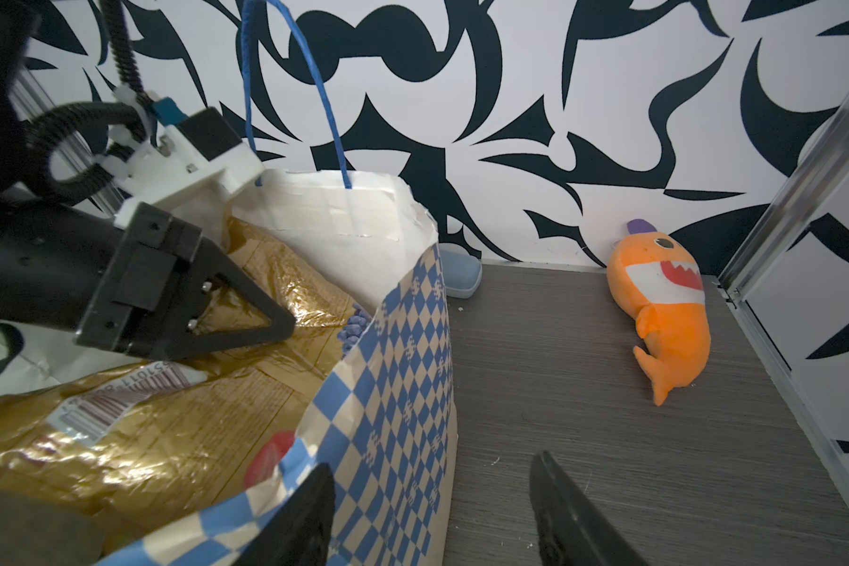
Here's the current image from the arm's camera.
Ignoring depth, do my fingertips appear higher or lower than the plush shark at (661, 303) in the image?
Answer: lower
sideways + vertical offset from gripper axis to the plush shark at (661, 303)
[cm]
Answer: right 27.8 cm, then down 10.6 cm
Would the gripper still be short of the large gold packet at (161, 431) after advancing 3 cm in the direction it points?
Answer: yes
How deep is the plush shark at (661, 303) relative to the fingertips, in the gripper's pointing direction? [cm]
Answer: about 28.3 cm
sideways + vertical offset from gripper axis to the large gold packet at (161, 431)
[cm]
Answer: left 15.5 cm, then down 6.0 cm
